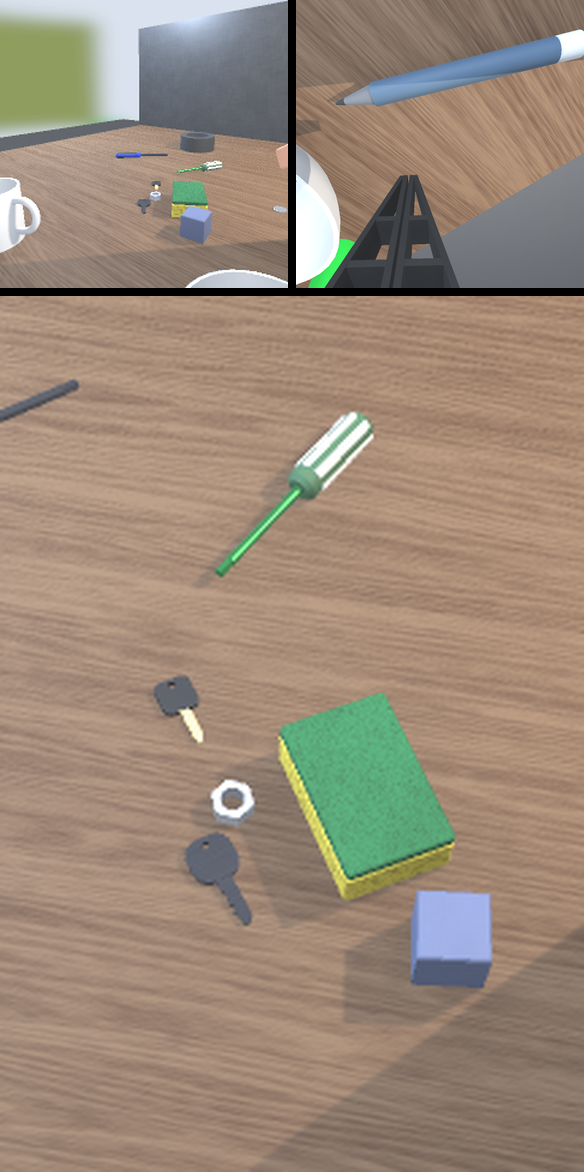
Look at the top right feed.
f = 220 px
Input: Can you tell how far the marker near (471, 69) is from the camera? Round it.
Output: approx. 12 cm
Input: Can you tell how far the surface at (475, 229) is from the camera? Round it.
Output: approx. 131 cm
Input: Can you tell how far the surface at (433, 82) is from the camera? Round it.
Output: approx. 12 cm
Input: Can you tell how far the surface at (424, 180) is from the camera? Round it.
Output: approx. 17 cm
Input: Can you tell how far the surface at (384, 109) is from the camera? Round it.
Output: approx. 14 cm
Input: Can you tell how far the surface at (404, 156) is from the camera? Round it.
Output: approx. 16 cm
